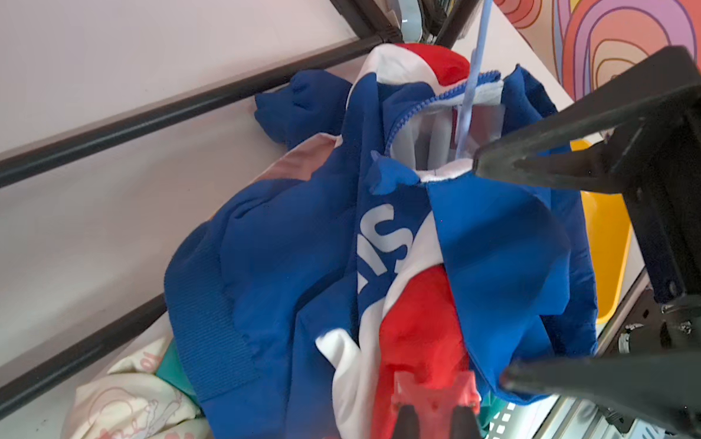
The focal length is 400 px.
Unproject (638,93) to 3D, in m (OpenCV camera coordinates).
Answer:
(0.101, -0.041, 0.121)

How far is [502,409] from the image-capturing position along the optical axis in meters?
0.33

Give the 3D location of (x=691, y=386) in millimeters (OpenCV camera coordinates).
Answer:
(90, 42, 91)

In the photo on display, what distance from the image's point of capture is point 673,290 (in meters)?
0.14

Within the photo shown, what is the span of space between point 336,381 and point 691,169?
0.18 m

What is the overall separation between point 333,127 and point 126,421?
0.980 feet

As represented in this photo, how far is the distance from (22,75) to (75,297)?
21.8cm

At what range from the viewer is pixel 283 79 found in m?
0.48

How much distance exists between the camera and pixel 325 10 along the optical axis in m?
0.57

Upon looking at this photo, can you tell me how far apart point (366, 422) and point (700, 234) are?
16.4 centimetres

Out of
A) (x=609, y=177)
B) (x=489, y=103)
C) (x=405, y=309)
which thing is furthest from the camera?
(x=489, y=103)

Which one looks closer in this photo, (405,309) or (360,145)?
(405,309)

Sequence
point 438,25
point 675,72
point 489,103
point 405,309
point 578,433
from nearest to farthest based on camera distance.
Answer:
point 675,72 → point 405,309 → point 489,103 → point 578,433 → point 438,25

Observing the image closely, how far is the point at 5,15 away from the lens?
464 mm

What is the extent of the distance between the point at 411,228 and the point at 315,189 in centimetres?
6.8

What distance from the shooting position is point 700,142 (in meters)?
0.12

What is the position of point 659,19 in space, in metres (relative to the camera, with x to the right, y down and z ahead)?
(0.474, -0.288, 0.520)

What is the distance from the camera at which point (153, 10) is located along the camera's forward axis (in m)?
0.51

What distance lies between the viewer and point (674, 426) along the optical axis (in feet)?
0.33

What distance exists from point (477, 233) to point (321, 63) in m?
0.38

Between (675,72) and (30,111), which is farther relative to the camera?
(30,111)

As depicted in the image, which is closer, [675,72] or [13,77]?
[675,72]

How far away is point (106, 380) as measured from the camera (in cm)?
25.8
